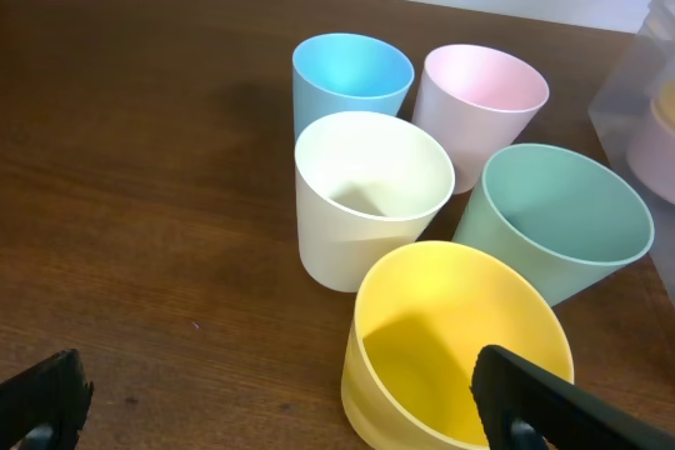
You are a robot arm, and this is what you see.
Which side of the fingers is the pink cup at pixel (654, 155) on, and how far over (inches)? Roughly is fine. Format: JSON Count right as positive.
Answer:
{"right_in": 11}
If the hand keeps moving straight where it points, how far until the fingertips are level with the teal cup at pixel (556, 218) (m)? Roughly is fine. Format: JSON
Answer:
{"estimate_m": 0.14}
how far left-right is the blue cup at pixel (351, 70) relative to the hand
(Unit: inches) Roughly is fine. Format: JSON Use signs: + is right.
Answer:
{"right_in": 2}
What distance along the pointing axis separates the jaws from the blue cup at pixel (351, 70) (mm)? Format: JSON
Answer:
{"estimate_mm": 234}
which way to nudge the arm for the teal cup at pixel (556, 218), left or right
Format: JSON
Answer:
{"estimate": "right"}
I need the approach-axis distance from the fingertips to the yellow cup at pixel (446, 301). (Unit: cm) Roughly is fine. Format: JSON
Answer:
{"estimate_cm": 8}
